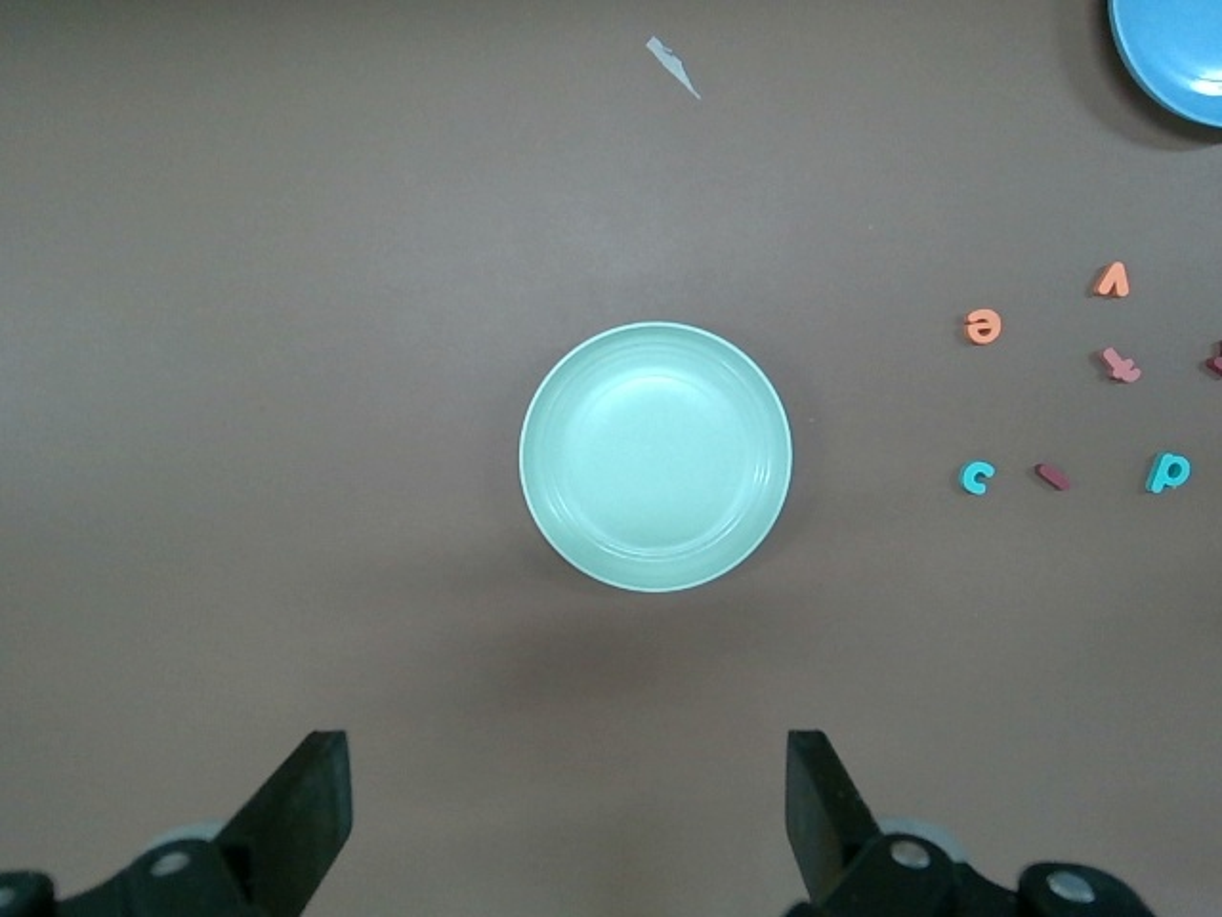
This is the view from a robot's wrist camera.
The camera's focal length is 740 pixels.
Q1. What's the green plate's width? Measure in inches. Round it. Format: JSON
A1. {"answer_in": 8}

Q2. Depth to the green plate, please. Measure in inches. Round it. Format: JSON
A2. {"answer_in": 22}

